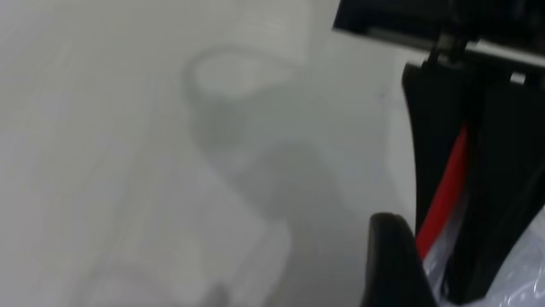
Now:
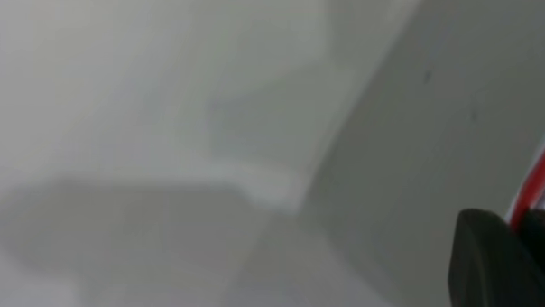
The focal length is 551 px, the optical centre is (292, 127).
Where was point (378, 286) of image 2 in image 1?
out of view
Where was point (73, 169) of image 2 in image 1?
out of view
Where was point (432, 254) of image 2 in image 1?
out of view
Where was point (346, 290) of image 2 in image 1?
out of view
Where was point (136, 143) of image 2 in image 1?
out of view
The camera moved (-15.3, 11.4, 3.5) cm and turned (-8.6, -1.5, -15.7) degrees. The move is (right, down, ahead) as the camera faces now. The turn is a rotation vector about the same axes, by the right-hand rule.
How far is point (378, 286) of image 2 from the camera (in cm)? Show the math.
Same point in image 1: out of view, so can't triangulate
Estimated depth ≈ 24.1 cm
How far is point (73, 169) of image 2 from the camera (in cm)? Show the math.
Same point in image 1: out of view, so can't triangulate
Estimated depth ≈ 21.5 cm
